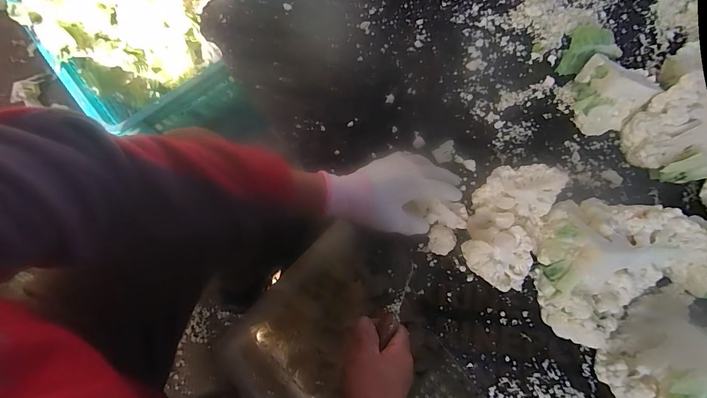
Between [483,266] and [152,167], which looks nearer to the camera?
[152,167]

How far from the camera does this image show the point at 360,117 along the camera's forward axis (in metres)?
0.50

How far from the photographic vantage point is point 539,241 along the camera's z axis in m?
0.41

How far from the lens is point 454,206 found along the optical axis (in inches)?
17.51

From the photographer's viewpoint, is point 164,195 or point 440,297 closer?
point 164,195

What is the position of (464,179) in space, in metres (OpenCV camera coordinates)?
(0.156, -0.027, 0.474)

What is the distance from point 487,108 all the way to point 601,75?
0.14 m

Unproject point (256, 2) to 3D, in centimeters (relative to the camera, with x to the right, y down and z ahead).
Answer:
(-15.5, -31.4, 54.2)

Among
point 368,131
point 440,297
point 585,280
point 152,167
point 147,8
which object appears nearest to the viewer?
point 152,167

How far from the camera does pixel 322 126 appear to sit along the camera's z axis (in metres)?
0.49

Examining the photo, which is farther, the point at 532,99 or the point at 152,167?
the point at 532,99

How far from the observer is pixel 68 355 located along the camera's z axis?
0.656ft

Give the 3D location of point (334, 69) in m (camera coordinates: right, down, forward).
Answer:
(-0.029, -0.196, 0.517)

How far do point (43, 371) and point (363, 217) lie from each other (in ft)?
0.93

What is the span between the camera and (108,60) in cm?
66.0

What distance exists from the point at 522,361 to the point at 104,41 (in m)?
0.89

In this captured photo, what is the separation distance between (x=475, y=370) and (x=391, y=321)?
0.15 metres

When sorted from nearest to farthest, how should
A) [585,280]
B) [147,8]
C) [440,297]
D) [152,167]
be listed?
[152,167] → [585,280] → [440,297] → [147,8]

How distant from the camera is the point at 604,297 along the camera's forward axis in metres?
0.38

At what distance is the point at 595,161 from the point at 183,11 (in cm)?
77.7

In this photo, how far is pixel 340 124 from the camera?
0.49 meters

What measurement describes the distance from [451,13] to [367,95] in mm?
200

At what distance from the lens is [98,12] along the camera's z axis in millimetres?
619
